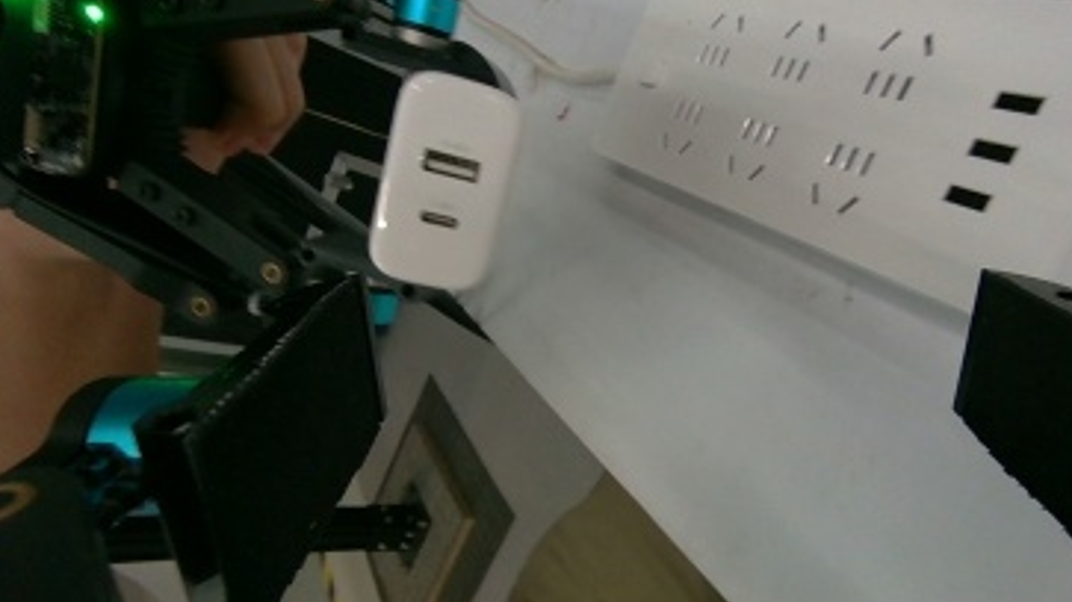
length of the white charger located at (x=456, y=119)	5 centimeters
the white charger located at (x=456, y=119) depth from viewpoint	14 centimeters
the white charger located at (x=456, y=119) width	3 centimeters
